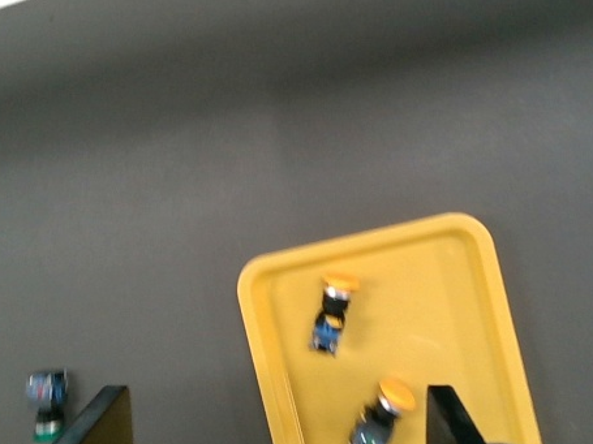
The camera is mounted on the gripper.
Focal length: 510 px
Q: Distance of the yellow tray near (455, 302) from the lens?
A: 515 millimeters
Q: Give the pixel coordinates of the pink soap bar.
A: Not in frame
